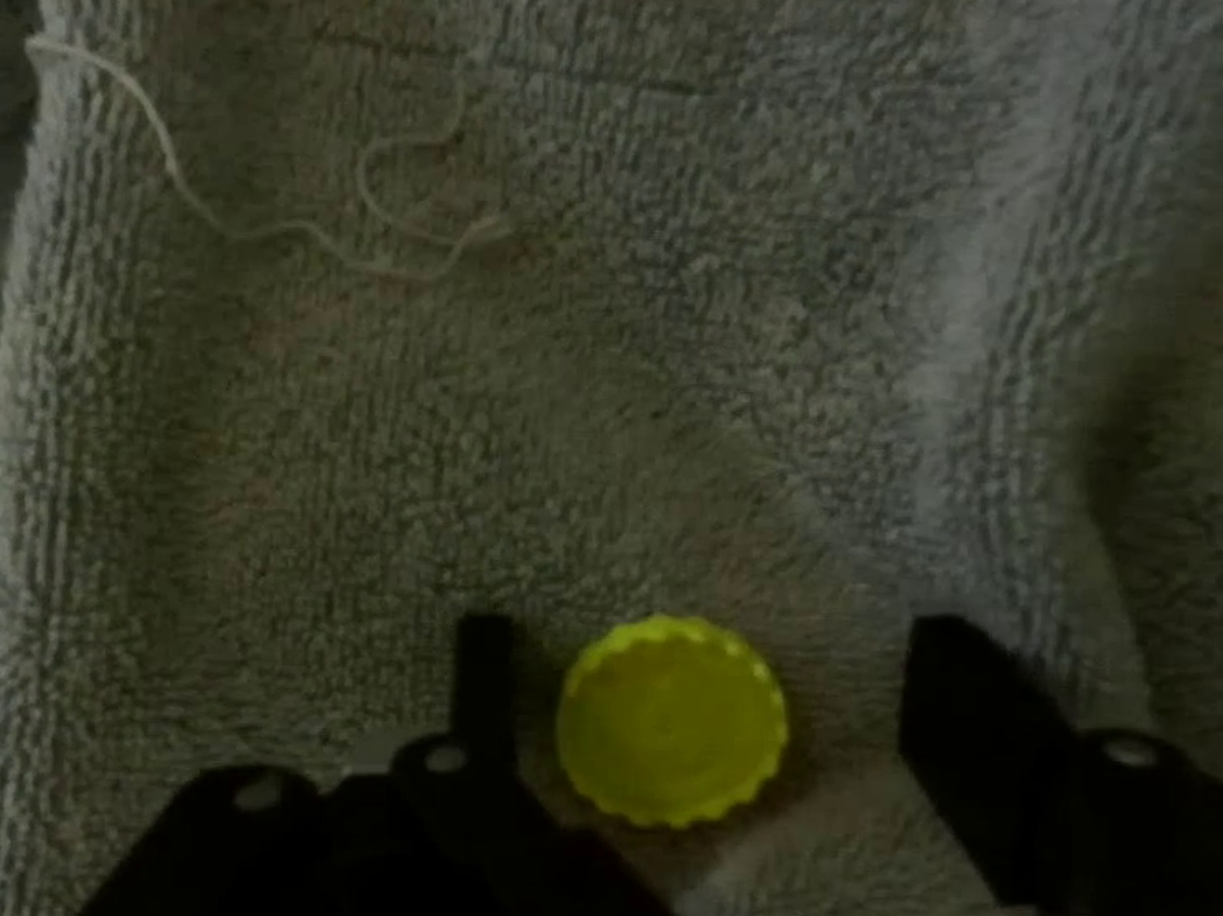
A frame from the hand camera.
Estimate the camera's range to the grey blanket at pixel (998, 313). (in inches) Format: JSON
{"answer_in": 5.6}
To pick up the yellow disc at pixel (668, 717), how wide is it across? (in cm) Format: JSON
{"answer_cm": 3.0}
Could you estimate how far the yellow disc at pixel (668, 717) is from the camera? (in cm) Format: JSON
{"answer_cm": 15.8}
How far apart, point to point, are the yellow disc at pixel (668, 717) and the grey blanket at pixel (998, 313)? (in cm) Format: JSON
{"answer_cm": 6.4}
